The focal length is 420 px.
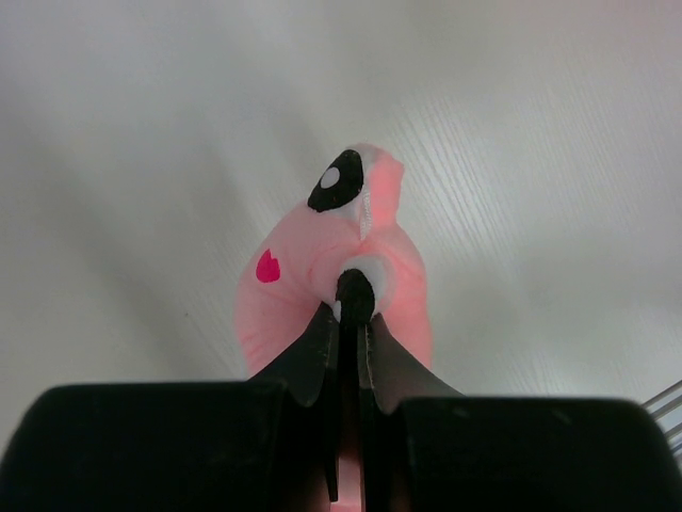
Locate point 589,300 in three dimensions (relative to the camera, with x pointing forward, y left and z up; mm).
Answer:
(373, -220, -39)

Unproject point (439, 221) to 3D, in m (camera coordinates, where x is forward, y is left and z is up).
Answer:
(0.334, -0.075, 0.028)

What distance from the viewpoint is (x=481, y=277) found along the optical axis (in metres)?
0.350

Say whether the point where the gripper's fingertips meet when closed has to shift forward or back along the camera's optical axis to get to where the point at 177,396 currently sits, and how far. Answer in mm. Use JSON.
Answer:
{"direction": "back", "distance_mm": 115}

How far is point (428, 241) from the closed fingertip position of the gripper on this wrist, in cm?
20.0

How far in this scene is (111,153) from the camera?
0.284m

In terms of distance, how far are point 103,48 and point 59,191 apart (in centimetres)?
10.0

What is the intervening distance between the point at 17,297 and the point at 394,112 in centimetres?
30.2

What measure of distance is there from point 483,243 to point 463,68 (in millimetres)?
137

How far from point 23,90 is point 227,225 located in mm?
154

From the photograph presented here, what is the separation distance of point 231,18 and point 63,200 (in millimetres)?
170

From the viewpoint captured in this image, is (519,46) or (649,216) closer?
(519,46)

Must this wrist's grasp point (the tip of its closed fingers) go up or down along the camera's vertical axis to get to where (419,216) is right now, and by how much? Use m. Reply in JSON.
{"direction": "up", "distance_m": 0.051}

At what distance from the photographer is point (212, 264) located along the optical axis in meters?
0.310

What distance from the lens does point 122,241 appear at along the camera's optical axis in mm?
296

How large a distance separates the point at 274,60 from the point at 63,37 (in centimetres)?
13.5

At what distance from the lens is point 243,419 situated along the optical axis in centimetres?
3.3

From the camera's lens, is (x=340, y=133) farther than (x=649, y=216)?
No

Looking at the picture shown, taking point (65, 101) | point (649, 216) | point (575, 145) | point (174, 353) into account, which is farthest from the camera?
point (649, 216)

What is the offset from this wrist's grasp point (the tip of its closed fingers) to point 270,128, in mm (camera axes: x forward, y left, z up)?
(149, 56, 111)

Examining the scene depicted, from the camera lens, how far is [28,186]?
10.97 inches

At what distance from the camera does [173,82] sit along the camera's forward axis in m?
0.282

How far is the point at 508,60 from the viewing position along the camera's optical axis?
31.9 cm

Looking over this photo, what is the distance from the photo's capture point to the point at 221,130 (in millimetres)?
293

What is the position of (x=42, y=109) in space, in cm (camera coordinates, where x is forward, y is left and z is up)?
(27.2, 20.1, 9.7)

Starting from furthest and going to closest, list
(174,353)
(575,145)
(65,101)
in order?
(575,145) > (174,353) > (65,101)

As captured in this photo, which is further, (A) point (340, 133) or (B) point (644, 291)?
(B) point (644, 291)
